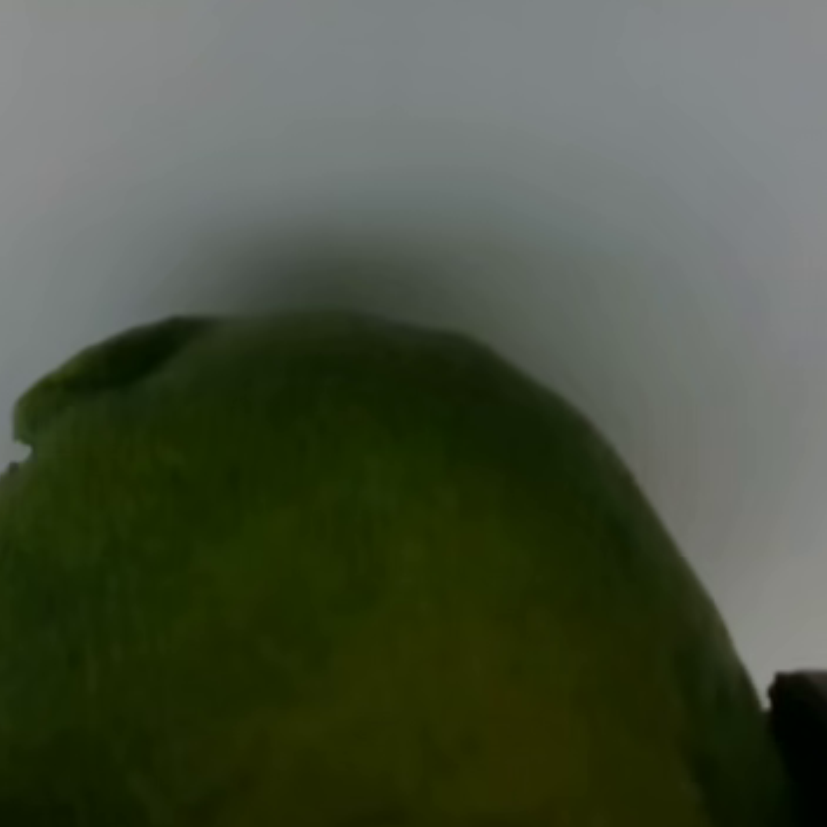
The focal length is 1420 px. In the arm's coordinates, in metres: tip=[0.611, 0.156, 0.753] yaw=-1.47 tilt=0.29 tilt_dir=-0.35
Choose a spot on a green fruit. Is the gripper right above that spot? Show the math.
Green fruit: at (351, 628)
Where the gripper would land: (390, 723)
Gap right in the image ≈ -0.008 m
Gap up in the image ≈ 0.020 m
Image right, in the arm's axes = (cos(yaw), sin(yaw)) = (cos(-1.47), sin(-1.47)) = (0.101, -0.995)
Image up, in the arm's axes = (-sin(yaw), cos(yaw)) = (0.995, 0.101)
Move = gap right × image right + gap up × image up = -0.008 × (0.101, -0.995) + 0.020 × (0.995, 0.101) = (0.019, 0.010) m
Goal = tip + move = (0.611, 0.156) + (0.019, 0.010) = (0.630, 0.166) m
Distance to move = √(0.019² + 0.010²) = 0.021 m
Lined up (within 0.02 m)? 0.021 ≥ 0.02, so no
